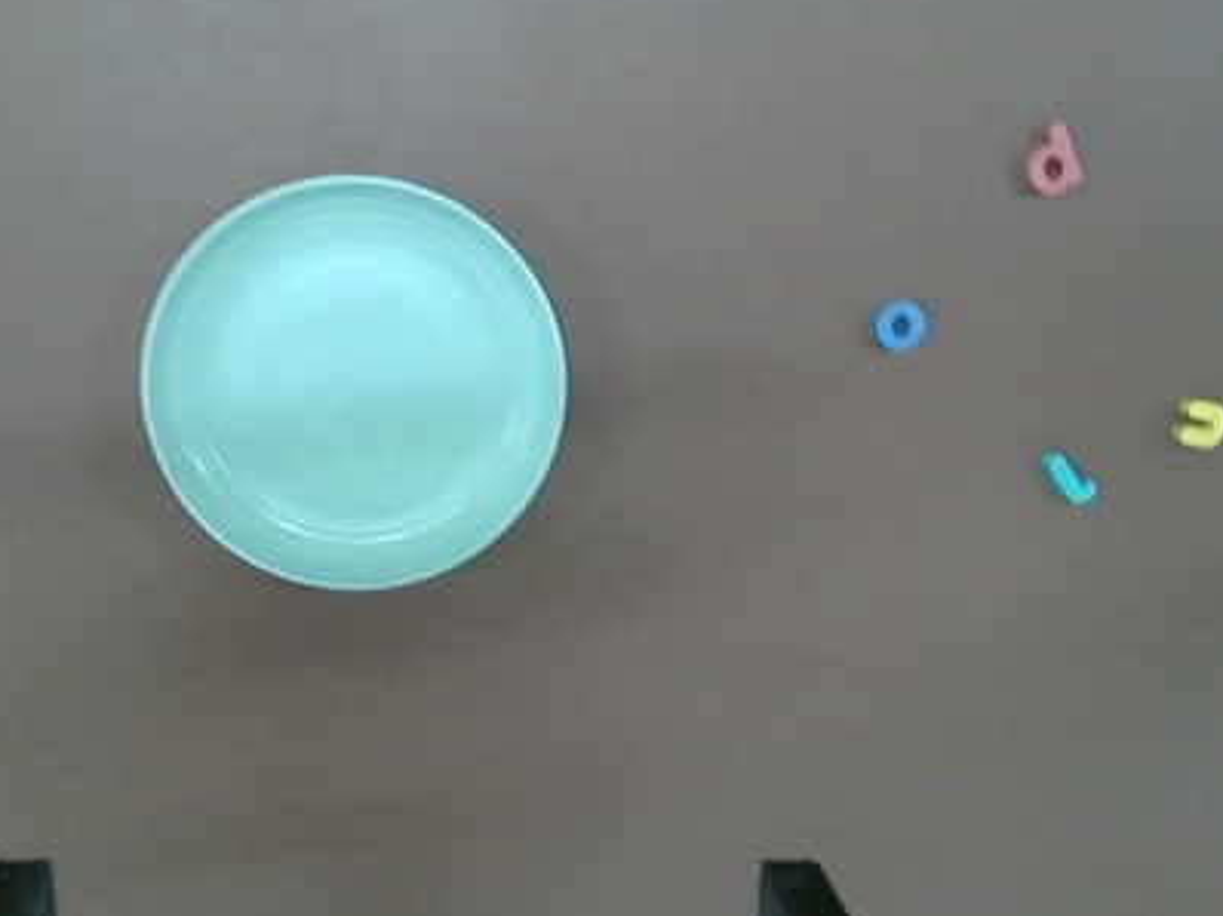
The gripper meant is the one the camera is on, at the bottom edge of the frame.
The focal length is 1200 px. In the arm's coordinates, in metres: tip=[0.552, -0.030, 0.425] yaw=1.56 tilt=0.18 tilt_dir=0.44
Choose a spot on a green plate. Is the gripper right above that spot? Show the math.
Green plate: at (348, 351)
Where the gripper would land: (392, 345)
Error right in the picture ~ -0.021 m
Error up in the picture ~ -0.002 m
Picture right, in the arm's axes = (cos(yaw), sin(yaw)) = (cos(1.56), sin(1.56)) = (0.011, 1.000)
Picture up, in the arm's axes = (-sin(yaw), cos(yaw)) = (-1.000, 0.011)
Move = error right * picture right + error up * picture up = -0.021 * (0.011, 1.000) + (-0.002) * (-1.000, 0.011) = (0.002, -0.021) m
Target = tip + move = (0.552, -0.030) + (0.002, -0.021) = (0.554, -0.051) m
Length of the move = sqrt(0.002**2 + (-0.021)**2) = 0.021 m
Lined up (within 0.02 m)? 0.021 >= 0.02, so no
